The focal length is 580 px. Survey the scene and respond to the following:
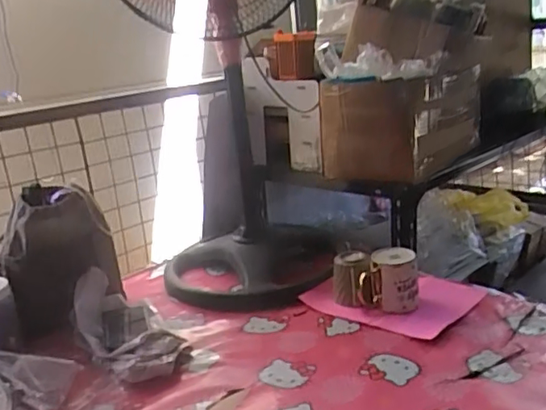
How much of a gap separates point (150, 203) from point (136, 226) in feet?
0.201

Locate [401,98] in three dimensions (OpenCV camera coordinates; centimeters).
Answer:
(25.3, -21.1, 114.3)

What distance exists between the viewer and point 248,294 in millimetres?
1098

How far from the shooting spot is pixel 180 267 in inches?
50.50

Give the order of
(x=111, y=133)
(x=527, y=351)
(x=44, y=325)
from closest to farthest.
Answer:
(x=527, y=351), (x=44, y=325), (x=111, y=133)

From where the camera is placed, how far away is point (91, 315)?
1011 mm

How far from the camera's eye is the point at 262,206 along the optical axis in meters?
1.474

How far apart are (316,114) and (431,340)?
23.62 inches

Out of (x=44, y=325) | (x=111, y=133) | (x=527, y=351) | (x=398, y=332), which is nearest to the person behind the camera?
(x=527, y=351)

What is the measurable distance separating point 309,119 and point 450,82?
0.321 meters

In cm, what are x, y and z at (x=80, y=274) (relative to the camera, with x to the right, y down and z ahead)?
(-36.1, 12.9, 108.6)

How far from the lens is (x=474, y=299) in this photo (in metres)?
1.014

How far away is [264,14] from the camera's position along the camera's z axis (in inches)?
39.40

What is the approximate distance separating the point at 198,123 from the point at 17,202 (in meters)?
0.491

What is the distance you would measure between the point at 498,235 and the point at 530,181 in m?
0.465

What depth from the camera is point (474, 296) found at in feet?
3.340

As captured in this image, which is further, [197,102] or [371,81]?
[197,102]

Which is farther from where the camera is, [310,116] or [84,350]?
[310,116]

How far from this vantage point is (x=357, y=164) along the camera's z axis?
1211 mm

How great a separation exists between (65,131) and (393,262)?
0.723m

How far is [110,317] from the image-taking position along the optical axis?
108.6 centimetres

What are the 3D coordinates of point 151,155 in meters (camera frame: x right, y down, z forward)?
(-0.288, -0.117, 1.373)

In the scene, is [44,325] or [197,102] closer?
[44,325]
